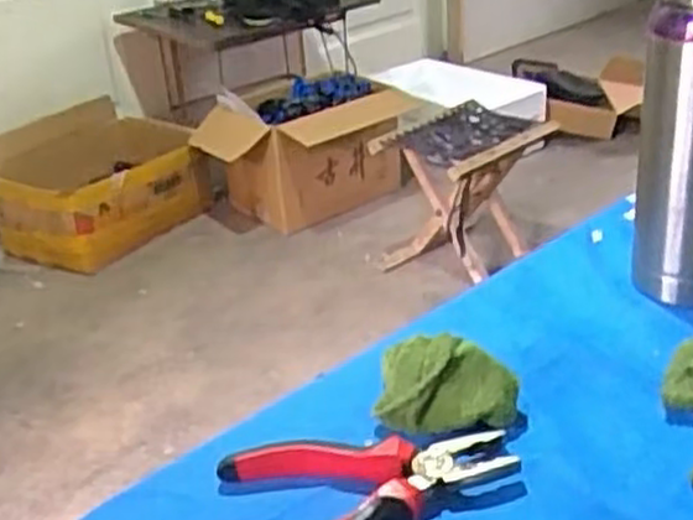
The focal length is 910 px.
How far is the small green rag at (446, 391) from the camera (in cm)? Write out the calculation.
Edge pixels: (381, 384), (519, 384)
Real size ≈ 7.9 cm
Size in pixels = 519 - 381 = 138 px
Depth = focal length × real size / size in pixels = 910 × 7.9 / 138 = 52.1 cm
